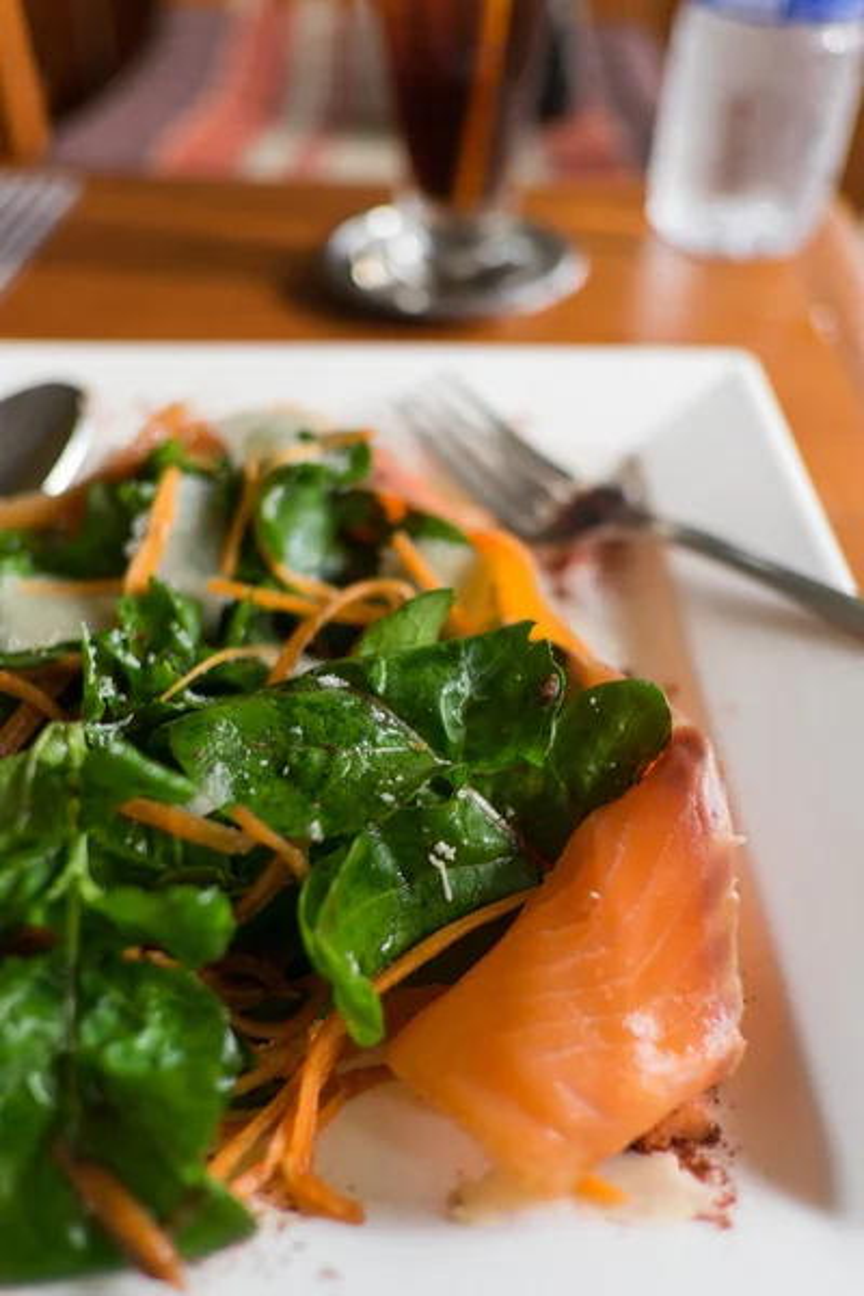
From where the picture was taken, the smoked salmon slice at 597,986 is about thirty centimetres away.
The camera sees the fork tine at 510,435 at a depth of forty-five centimetres.
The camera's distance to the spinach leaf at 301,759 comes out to thirty-one centimetres.
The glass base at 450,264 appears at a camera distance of fifty-eight centimetres.
